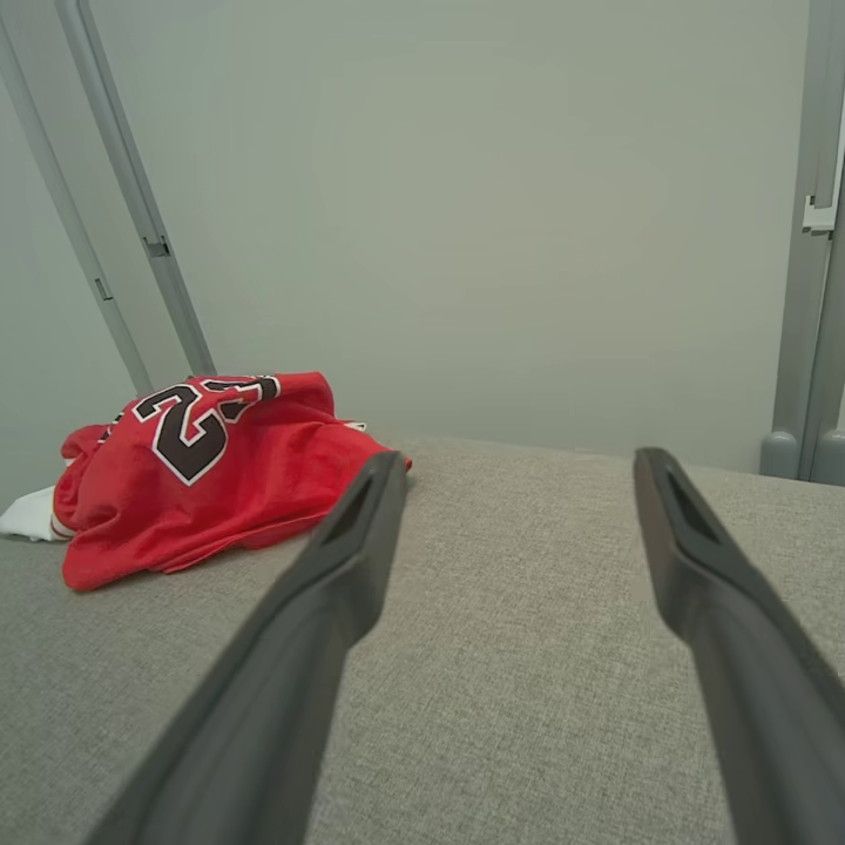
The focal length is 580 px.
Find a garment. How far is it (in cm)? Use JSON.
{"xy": [207, 475], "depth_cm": 33.7}
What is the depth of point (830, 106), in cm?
46.8
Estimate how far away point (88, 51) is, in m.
0.733
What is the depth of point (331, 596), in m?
0.079
